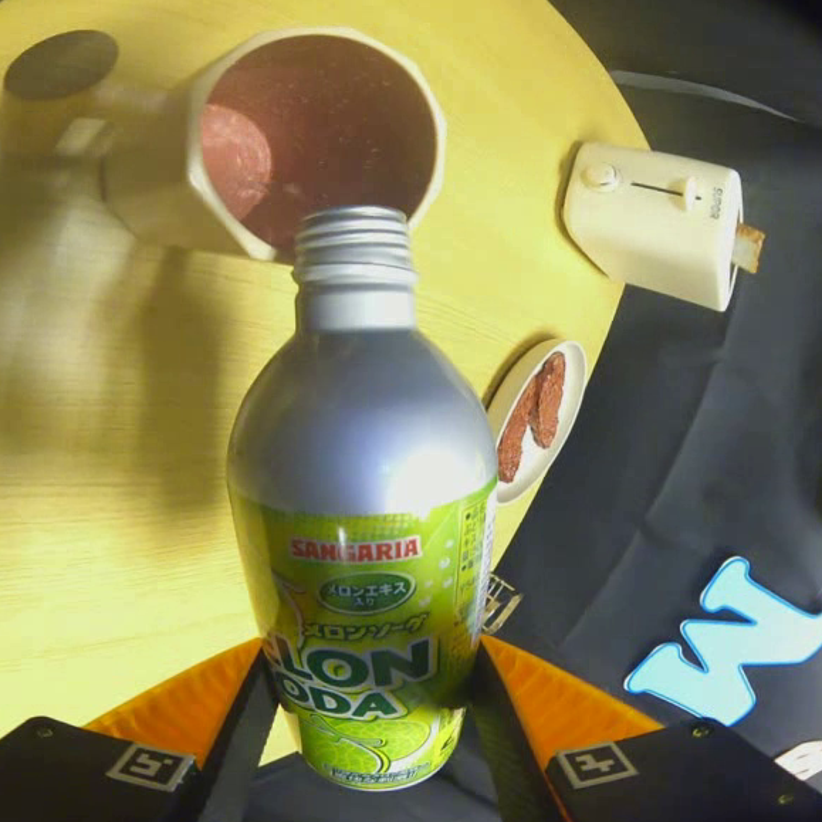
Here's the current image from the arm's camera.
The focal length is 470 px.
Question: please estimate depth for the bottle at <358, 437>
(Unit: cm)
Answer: Around 8.6 cm.

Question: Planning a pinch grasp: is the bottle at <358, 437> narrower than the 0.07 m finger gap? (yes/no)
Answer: Yes

